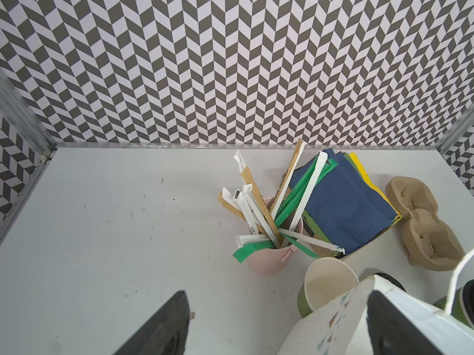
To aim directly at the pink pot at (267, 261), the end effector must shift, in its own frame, down.
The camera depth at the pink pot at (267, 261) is 38.0 centimetres.
